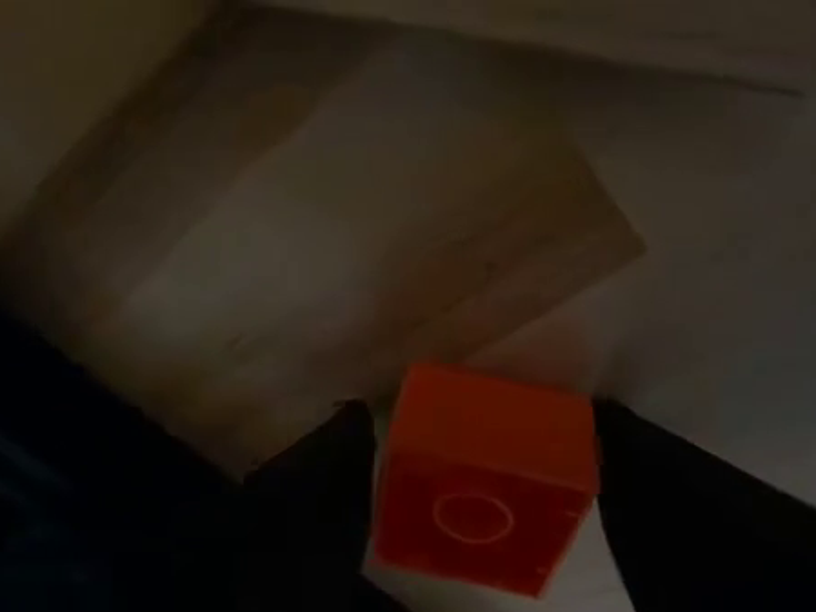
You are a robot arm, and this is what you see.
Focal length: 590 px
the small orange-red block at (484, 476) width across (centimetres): 3.2
